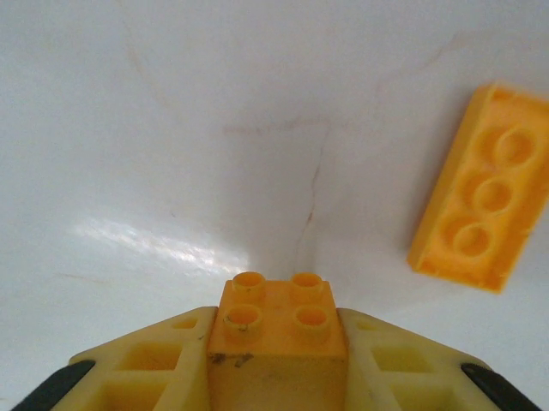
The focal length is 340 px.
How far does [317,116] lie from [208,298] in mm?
82

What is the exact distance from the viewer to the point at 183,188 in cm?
12.4

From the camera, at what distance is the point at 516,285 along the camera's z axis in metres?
0.128

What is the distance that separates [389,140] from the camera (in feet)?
0.380

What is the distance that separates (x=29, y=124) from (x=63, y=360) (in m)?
0.101

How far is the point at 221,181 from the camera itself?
0.401ft

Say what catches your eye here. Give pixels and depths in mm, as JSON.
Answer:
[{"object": "three-stud brick", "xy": [485, 224], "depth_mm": 110}, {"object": "yellow-orange four-stud brick", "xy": [274, 300], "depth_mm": 89}]

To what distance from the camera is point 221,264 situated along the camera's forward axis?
131mm

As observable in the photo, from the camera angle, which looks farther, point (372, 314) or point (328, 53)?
point (372, 314)

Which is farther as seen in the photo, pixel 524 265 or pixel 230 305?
pixel 524 265

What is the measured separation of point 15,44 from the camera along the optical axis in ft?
0.370

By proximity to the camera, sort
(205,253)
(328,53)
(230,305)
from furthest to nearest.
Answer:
(205,253), (328,53), (230,305)

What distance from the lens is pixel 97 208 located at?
0.417 feet

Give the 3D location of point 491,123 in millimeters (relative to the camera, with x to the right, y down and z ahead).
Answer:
(67, -25, 103)

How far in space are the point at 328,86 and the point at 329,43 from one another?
1.3 cm

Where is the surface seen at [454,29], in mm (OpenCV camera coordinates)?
(57, -56, 106)

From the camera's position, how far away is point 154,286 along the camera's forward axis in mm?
135

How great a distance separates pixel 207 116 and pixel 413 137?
0.071 meters
